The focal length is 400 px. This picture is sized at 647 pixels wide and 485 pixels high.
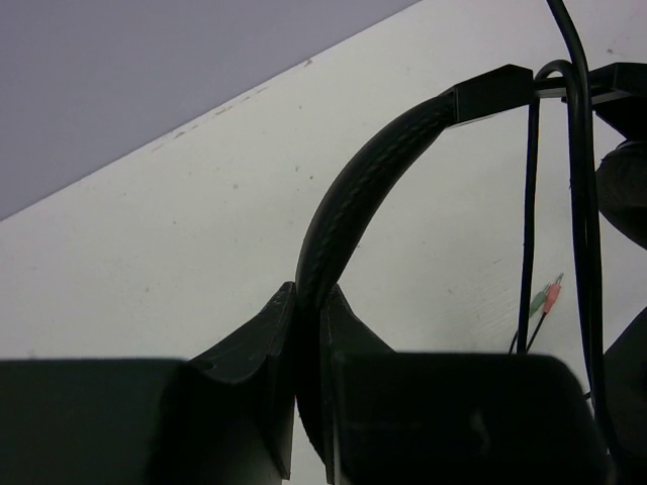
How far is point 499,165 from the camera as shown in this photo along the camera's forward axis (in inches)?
18.79

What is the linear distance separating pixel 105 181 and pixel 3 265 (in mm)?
190

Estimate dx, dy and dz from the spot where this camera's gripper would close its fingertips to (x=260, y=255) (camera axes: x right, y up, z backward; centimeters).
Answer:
(-7.7, 0.7, -34.6)

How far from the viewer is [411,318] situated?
1.399 feet

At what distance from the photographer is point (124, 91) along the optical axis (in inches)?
21.20

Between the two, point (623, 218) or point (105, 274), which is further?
point (105, 274)

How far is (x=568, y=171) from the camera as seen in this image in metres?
0.456

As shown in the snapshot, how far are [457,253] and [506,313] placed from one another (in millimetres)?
83

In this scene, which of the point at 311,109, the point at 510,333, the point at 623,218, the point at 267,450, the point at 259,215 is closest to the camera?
the point at 267,450

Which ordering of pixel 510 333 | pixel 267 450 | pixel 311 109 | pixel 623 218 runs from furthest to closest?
pixel 311 109, pixel 510 333, pixel 623 218, pixel 267 450

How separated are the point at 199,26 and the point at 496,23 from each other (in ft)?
1.379

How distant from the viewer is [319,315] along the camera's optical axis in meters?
0.116

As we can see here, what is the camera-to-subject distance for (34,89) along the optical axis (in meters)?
0.489

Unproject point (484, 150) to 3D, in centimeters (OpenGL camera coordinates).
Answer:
(19.7, 12.2, -49.0)

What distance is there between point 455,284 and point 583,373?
14.4cm

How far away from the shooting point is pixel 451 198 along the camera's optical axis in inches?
18.62

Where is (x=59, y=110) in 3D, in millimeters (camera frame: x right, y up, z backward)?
(-357, 184, -522)

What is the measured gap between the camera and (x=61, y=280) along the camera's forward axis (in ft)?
1.788

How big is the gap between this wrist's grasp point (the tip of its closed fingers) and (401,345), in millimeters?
295

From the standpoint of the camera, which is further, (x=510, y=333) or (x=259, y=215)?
(x=259, y=215)

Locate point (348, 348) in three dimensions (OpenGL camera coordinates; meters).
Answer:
(0.005, -0.022, -0.085)

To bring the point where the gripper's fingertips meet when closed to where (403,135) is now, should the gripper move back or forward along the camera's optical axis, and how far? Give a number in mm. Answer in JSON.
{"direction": "back", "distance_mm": 36}

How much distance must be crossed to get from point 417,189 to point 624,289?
0.240 metres

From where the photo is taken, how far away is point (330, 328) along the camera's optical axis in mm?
98

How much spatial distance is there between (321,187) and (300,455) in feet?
1.028

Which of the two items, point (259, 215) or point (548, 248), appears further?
point (259, 215)

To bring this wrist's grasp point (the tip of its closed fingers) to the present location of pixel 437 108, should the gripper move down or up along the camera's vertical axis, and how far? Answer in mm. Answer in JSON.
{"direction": "up", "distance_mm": 56}
